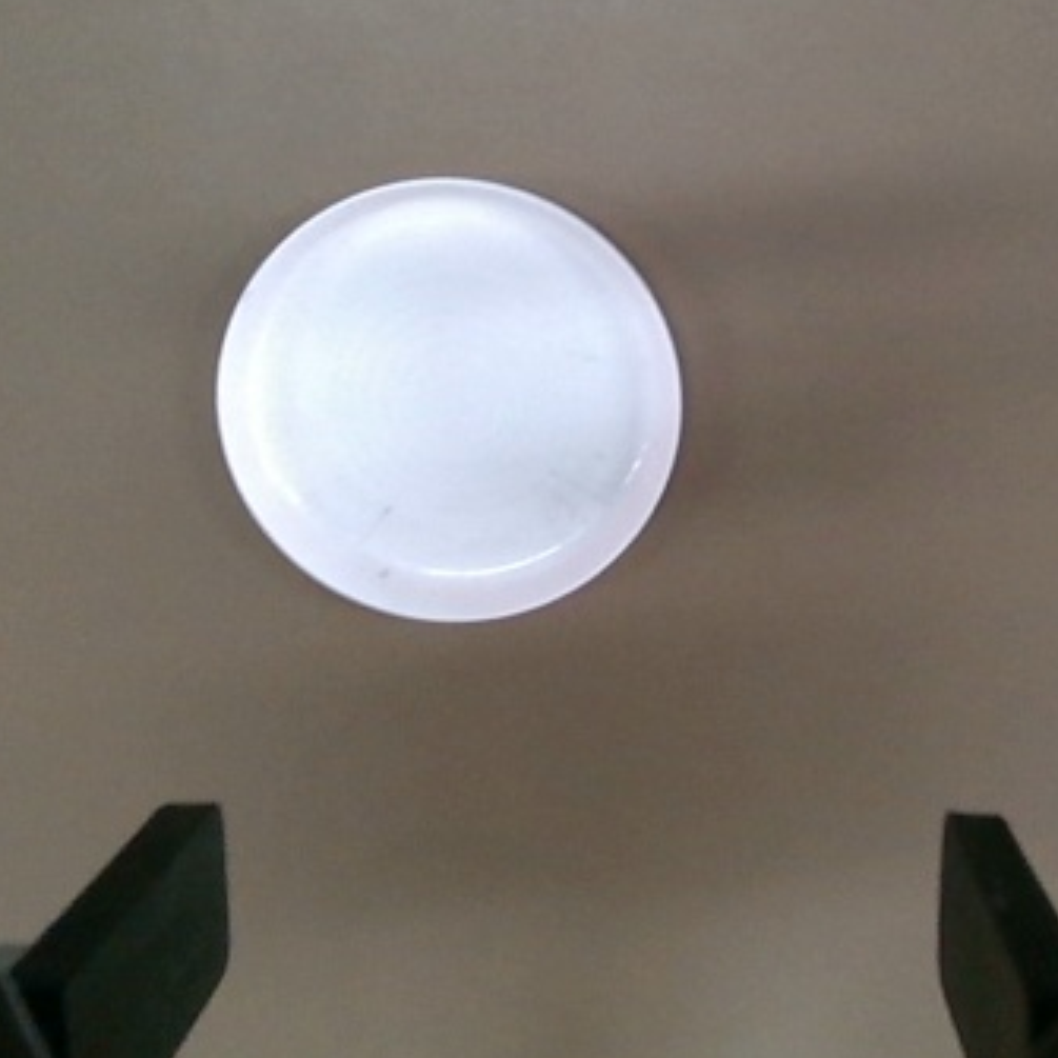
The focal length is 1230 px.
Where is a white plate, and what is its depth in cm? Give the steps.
Location: (446, 367)
Edges: (219, 401), (680, 401)
Span in pixels = 680 - 219 = 461 px
Actual span ≈ 18.4 cm
Depth = focal length * actual span / span in pixels = 1230 * 18.4 / 461 = 49.1 cm
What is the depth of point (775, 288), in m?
0.508
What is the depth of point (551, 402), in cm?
51.2
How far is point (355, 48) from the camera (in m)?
0.473
